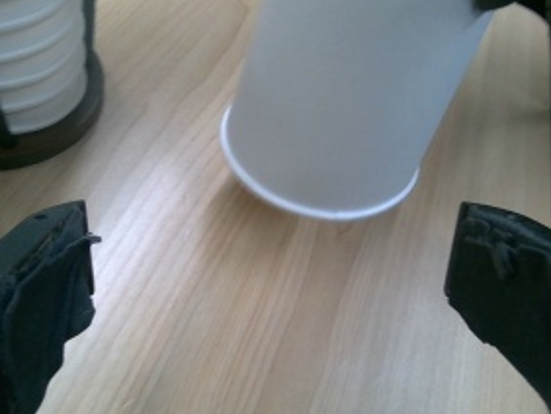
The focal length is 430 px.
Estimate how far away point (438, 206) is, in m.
0.255
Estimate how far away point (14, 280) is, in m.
0.068
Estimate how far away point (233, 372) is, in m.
0.180
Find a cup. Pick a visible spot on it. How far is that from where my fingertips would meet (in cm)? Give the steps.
Where the fingertips would meet: pixel (264, 224), depth ≈ 11.2 cm
Cup: pixel (348, 90), depth ≈ 14.2 cm
Ahead = object depth − fingertip depth = 14.2 − 11.2 = 3.0 cm
Right of the fingertips ≈ 3.1 cm
Down from the fingertips ≈ -4.4 cm
Distance = √(ahead² + right² + down²) = √(3.0² + 3.1² + (-4.4)²) = 6.2 cm
